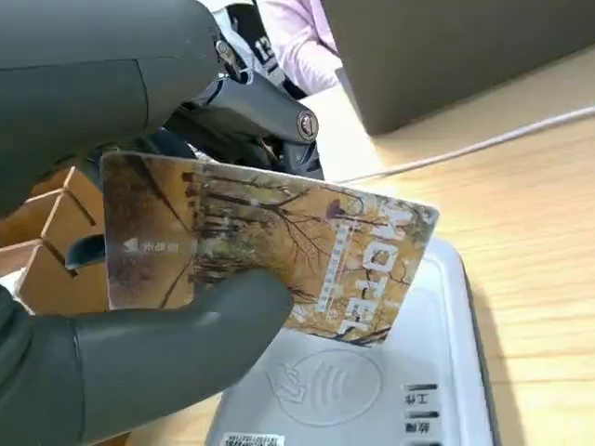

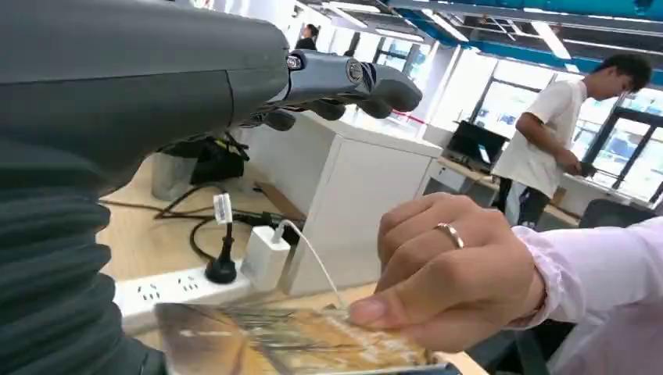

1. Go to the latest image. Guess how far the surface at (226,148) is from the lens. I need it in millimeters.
738 mm
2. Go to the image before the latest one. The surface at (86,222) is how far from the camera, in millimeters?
199 mm
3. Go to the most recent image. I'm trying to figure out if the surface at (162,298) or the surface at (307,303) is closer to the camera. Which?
The surface at (162,298)
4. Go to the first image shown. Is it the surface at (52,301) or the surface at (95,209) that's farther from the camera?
The surface at (95,209)
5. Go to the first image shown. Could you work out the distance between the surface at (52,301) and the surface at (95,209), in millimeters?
53 mm
